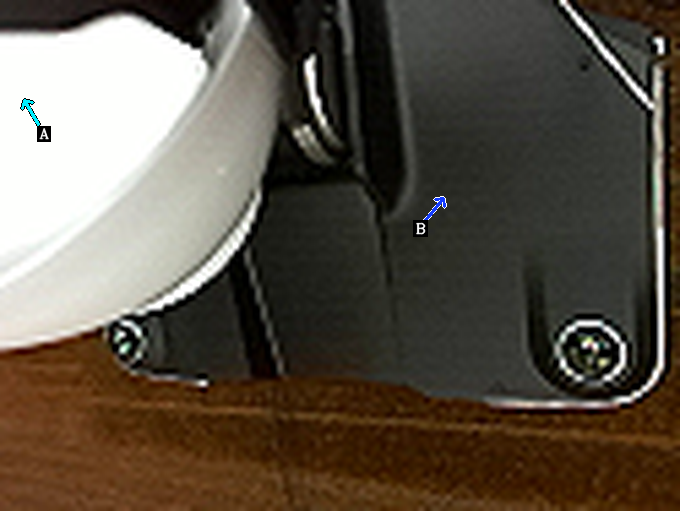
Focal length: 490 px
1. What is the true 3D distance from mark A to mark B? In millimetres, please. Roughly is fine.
About 333mm.
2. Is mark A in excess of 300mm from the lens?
no
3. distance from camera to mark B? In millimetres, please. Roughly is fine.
432mm from the camera.
